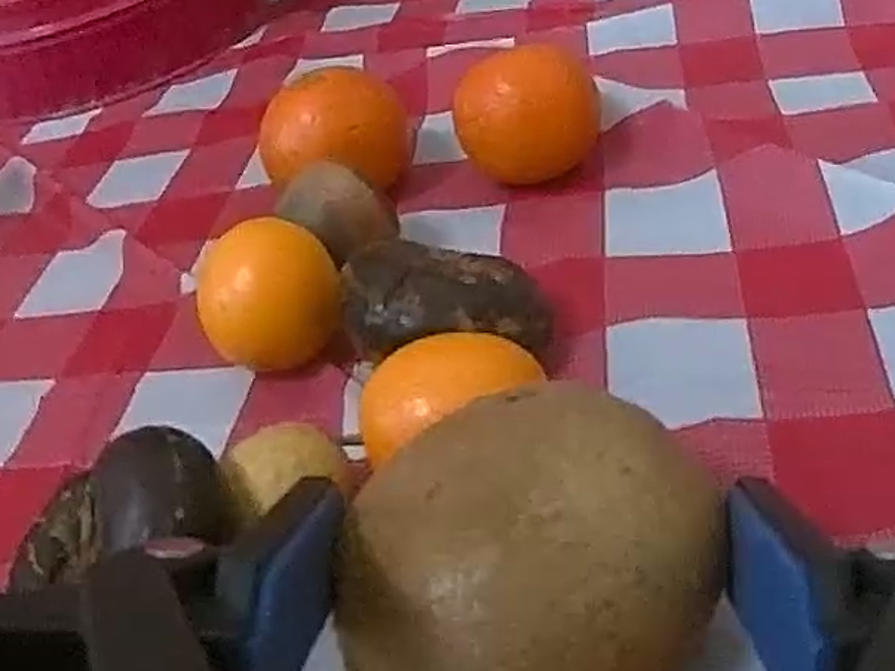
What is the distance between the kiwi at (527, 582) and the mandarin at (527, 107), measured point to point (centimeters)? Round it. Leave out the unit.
18
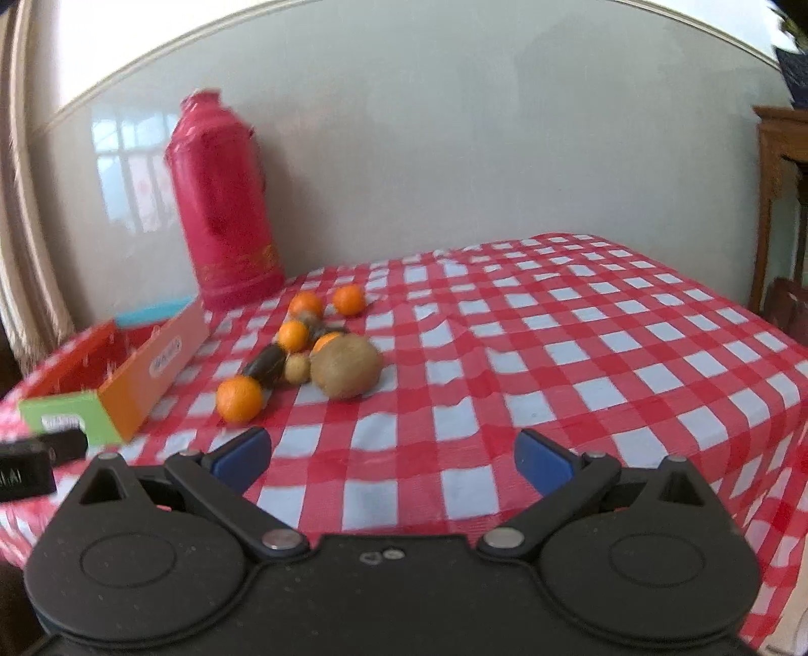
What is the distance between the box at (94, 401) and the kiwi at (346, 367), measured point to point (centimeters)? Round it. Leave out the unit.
22
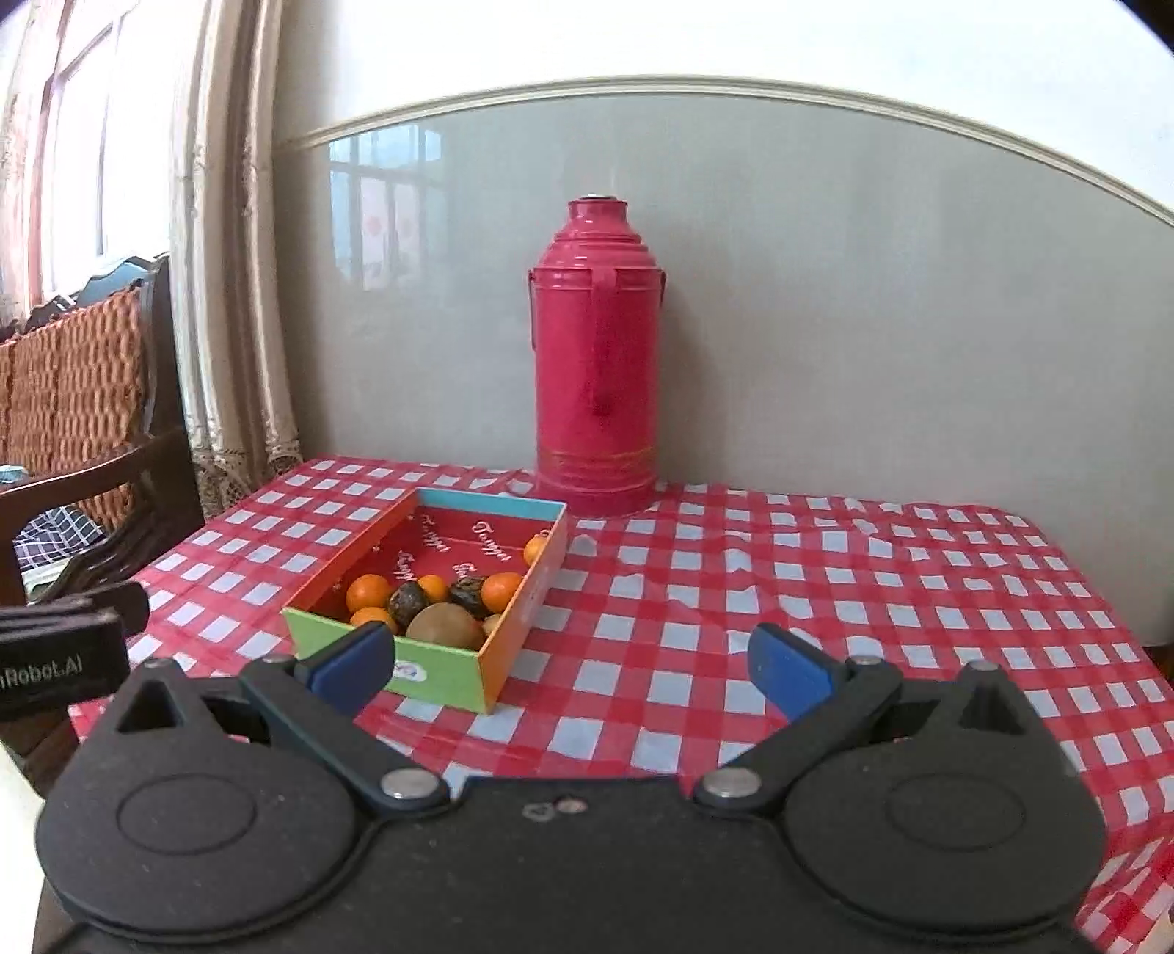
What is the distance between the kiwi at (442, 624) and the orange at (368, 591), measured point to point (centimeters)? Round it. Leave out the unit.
9
